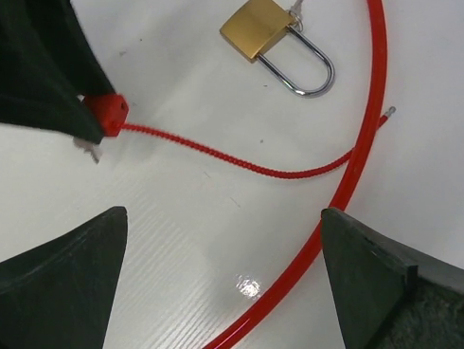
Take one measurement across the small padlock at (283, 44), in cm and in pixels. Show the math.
Physical size ≈ 11.5 cm
Edge pixels: (242, 6), (330, 87)
Size in the image = √((330 − 242)² + (87 − 6)²) = 120 px
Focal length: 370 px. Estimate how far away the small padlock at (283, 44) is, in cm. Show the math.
Distance from the camera = focal length × physical size / size in the image = 370 × 11.5 / 120 = 35.5 cm
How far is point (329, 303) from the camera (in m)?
0.282
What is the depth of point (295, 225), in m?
0.303
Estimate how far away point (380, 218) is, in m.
0.297
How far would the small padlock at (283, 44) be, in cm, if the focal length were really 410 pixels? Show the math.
Distance from the camera = focal length × physical size / size in the image = 410 × 11.5 / 120 = 39.3 cm
